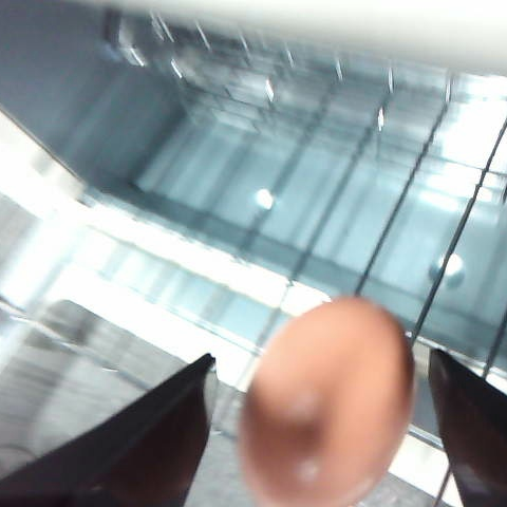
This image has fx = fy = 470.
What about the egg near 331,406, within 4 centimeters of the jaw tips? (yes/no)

Yes.

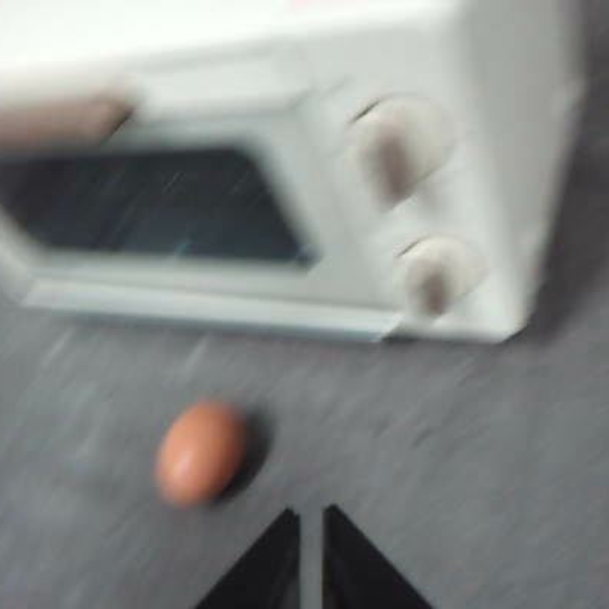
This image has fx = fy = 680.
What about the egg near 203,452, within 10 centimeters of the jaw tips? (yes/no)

No.

